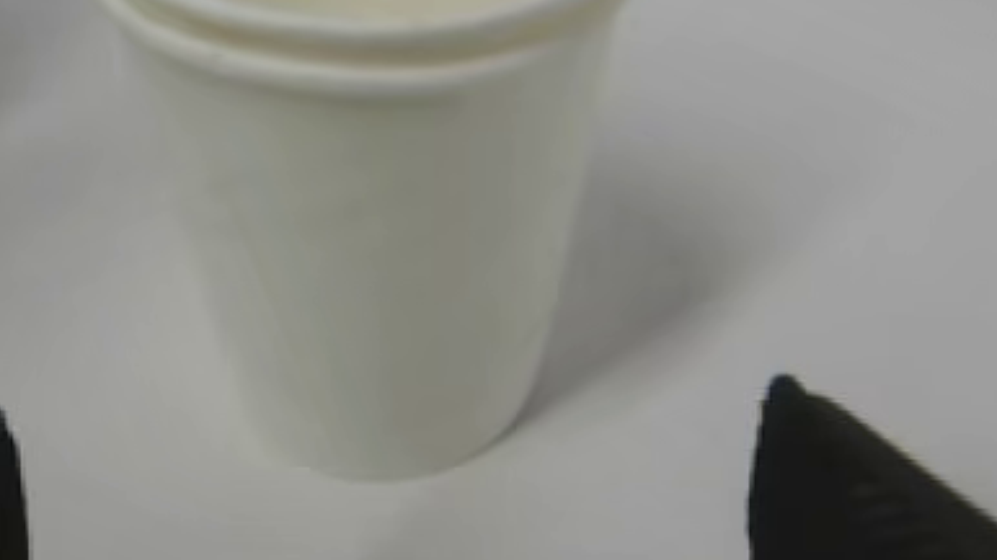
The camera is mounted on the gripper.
**fingertips—the cup at pixel x=380, y=156 distance (centimetres)? Digits only.**
3.7

